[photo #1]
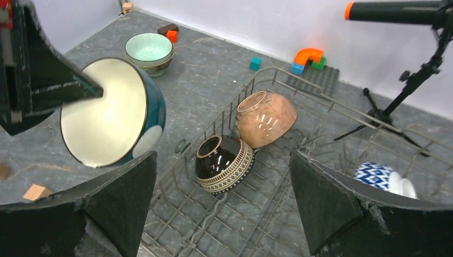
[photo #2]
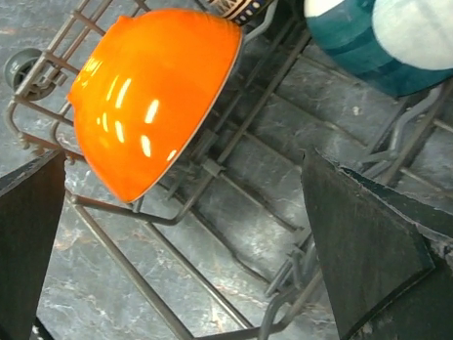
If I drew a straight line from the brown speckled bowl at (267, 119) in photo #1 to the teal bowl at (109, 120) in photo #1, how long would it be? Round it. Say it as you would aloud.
Ten inches.
